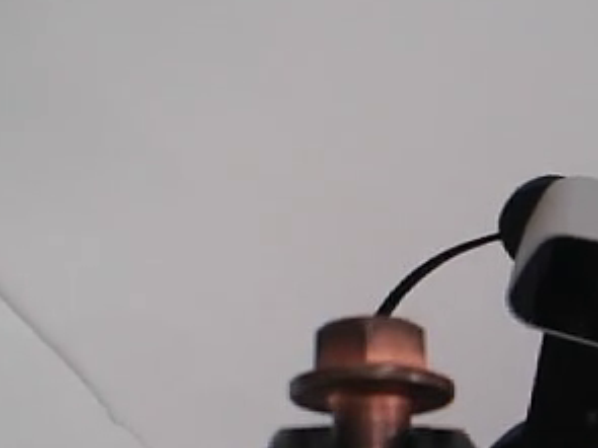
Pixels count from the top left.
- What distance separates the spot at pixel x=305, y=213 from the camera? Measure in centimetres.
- 68.6 centimetres
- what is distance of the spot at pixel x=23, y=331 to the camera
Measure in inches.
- 29.2 inches
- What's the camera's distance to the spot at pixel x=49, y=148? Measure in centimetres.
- 72.9 centimetres
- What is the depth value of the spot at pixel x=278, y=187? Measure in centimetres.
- 68.9 centimetres
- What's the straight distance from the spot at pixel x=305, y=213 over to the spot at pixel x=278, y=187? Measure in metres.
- 0.026 metres
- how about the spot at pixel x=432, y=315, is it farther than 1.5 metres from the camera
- no
